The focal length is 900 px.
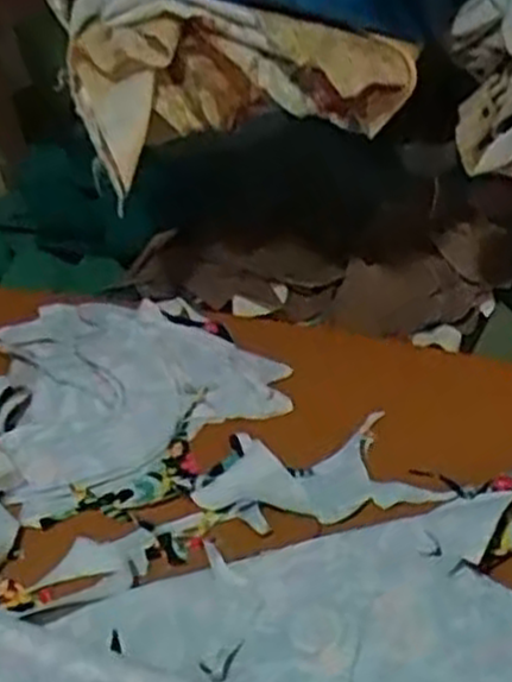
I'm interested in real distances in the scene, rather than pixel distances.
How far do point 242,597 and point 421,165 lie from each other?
612mm

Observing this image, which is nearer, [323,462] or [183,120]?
[323,462]

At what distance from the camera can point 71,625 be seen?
1.505ft

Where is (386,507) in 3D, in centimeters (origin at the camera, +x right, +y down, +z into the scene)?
(7.6, 9.7, 51.4)

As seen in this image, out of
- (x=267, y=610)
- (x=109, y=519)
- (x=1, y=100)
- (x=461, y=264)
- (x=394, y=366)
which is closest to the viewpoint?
(x=267, y=610)

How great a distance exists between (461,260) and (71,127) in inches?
17.14

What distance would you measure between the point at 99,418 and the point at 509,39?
34.0 centimetres

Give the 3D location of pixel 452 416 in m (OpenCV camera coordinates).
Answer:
(0.130, 0.050, 0.586)

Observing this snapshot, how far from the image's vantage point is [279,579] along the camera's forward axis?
1.532 ft

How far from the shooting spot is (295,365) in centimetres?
61.6

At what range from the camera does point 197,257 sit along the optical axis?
833 millimetres

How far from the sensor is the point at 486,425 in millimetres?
590

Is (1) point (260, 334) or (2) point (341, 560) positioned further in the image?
(1) point (260, 334)

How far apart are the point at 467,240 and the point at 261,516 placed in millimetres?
378

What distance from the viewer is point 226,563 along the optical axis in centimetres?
48.0

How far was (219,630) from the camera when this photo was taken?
17.97 inches

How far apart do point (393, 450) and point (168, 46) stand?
299mm

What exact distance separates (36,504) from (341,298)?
35.5 centimetres

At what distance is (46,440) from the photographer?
565 millimetres

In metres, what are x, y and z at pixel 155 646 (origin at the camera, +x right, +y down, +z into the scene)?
(-0.052, 0.156, 0.453)

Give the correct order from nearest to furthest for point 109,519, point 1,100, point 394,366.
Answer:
point 109,519 → point 394,366 → point 1,100

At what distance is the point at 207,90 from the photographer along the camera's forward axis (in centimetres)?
63.8
